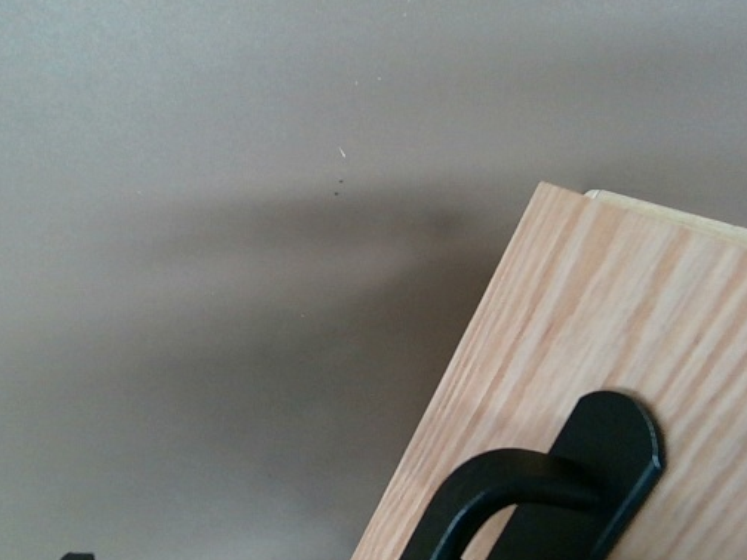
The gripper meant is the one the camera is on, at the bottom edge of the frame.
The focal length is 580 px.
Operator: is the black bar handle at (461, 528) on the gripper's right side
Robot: Yep
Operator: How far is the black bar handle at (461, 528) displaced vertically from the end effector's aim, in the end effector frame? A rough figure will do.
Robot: Up 2 centimeters
